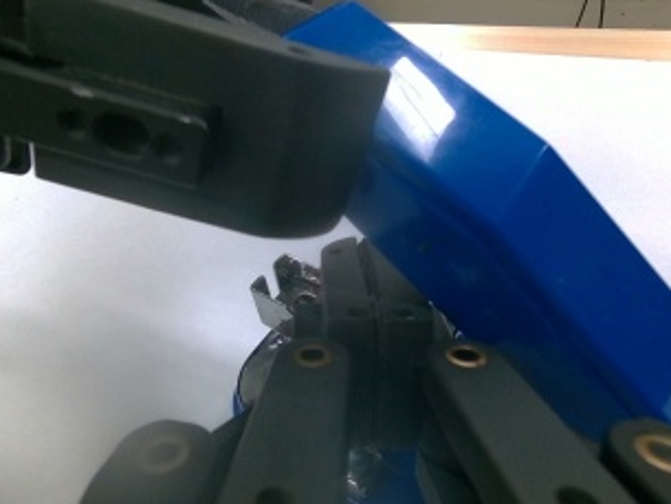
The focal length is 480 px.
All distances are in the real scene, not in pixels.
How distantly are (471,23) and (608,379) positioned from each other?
1417mm

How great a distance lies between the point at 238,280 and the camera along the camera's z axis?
180 mm

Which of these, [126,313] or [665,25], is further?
[665,25]

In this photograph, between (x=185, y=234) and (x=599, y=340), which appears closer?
(x=599, y=340)

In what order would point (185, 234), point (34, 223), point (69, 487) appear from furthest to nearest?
point (34, 223), point (185, 234), point (69, 487)

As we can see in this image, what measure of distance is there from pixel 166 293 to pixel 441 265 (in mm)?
140

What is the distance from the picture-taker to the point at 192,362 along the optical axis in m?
0.155

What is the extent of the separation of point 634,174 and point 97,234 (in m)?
0.229

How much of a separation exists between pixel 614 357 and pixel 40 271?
0.708 ft

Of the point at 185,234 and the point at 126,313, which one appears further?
the point at 185,234

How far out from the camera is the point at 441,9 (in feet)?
4.276

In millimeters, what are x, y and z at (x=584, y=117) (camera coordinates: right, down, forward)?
(114, -62, 223)

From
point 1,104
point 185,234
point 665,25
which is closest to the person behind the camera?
point 1,104

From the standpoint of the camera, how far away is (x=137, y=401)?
0.147 m

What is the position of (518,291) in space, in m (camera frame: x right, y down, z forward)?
(0.024, 0.005, 0.064)

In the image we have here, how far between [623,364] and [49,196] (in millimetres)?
269

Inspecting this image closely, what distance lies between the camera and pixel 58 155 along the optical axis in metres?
0.055

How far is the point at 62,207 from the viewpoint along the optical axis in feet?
0.785

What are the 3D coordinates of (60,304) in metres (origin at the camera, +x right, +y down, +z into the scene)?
(-0.109, 0.021, 0.185)

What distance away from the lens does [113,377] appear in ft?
0.509

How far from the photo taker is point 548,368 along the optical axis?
0.227 ft

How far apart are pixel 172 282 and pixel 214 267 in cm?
1.7

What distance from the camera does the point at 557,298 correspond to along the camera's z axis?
2.49 inches
